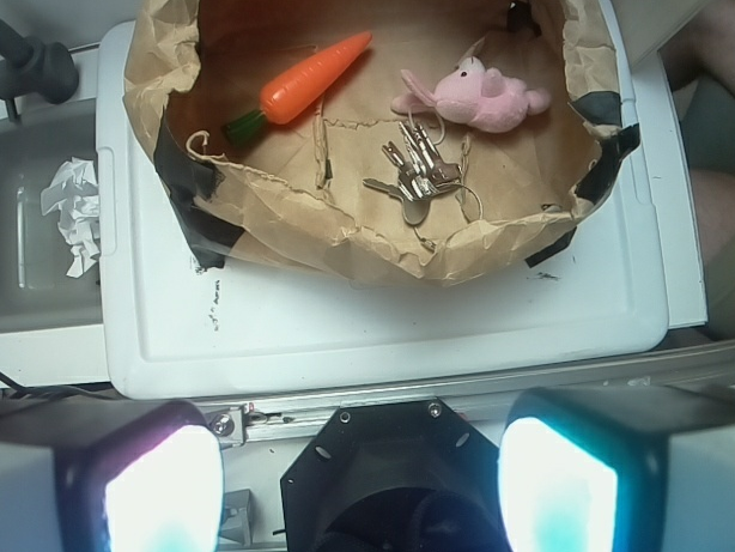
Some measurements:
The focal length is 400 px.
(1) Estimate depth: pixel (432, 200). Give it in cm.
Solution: It's 29.2 centimetres away.
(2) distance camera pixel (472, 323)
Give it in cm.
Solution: Pixel (472, 323) sits about 28.3 centimetres away.
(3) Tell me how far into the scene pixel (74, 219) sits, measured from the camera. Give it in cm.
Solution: It's about 28.1 centimetres away.
